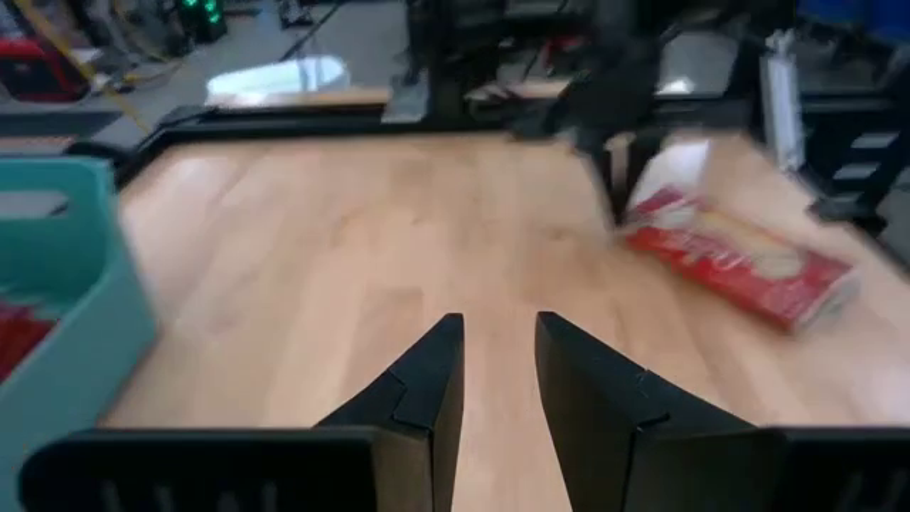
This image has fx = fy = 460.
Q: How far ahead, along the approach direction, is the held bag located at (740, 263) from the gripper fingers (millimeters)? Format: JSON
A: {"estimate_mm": 239}
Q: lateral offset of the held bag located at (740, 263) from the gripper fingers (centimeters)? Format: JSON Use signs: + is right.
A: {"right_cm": 20.8}
